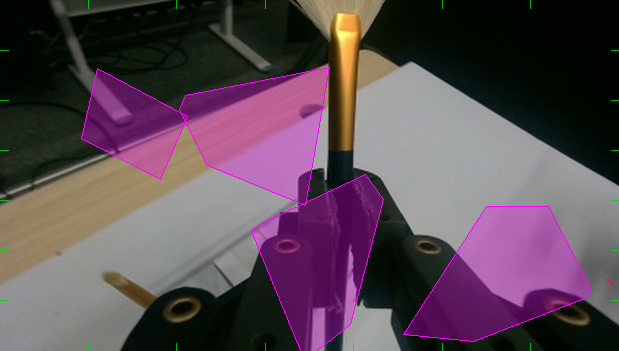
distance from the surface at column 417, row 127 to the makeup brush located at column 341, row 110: 41.3 centimeters
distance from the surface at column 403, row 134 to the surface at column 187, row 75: 133.1 centimeters
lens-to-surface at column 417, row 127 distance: 47.2 centimeters
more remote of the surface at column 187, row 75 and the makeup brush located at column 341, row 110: the surface at column 187, row 75
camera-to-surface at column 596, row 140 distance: 51.0 centimeters
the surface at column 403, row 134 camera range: 45.8 centimeters
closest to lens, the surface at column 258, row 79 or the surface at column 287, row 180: the surface at column 287, row 180
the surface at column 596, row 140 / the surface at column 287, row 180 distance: 51.5 centimeters
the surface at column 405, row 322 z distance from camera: 6.8 centimeters
